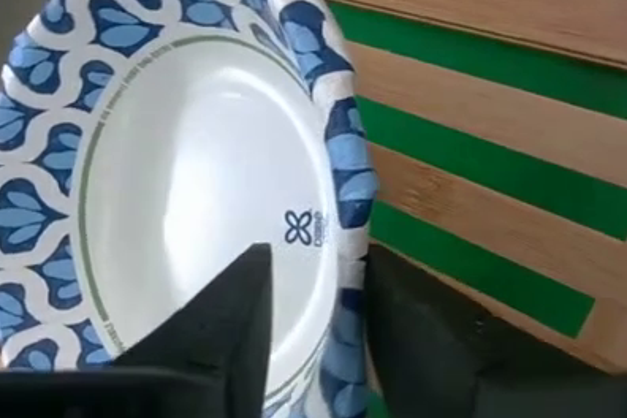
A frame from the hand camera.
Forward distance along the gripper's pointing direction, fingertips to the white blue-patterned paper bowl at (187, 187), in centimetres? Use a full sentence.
Counting only the direction the gripper points, the white blue-patterned paper bowl at (187, 187) is ahead of the jaw tips by 7.7 centimeters.
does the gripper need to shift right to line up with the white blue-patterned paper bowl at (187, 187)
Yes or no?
no
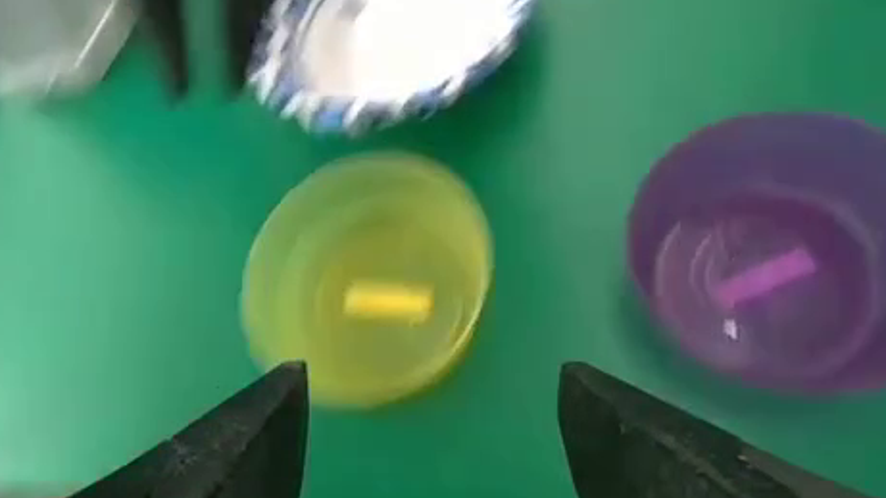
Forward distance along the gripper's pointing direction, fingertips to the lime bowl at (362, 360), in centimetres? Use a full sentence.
Counting only the direction the gripper points, the lime bowl at (362, 360) is ahead of the jaw tips by 17.8 centimeters.
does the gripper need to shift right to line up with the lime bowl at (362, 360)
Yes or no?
no
